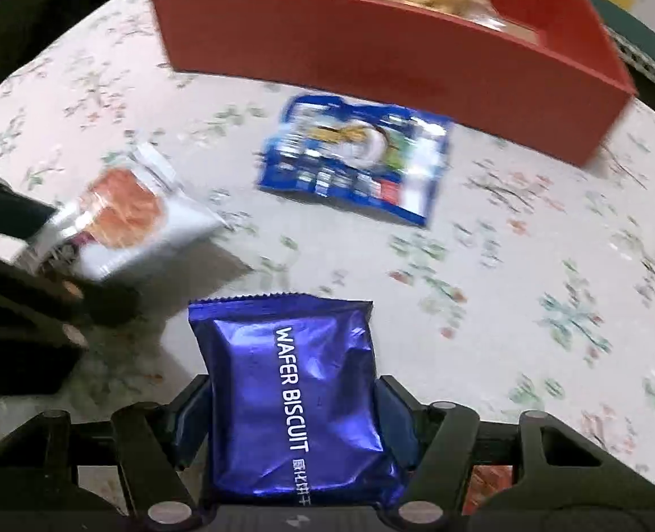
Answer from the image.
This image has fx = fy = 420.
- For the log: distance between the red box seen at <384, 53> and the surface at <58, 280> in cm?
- 19.7 cm
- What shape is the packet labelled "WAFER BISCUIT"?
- It is roughly rectangular, with a crimped top edge.
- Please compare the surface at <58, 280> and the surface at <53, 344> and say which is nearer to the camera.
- the surface at <53, 344>
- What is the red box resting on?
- It is resting on a table covered with a floral cloth.
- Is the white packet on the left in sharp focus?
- No, it looks blurry.
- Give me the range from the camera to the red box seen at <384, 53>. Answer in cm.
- 21.3 cm
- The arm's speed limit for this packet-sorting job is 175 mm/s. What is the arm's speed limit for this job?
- 175 mm/s
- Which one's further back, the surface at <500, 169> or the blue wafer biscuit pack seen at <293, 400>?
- the surface at <500, 169>
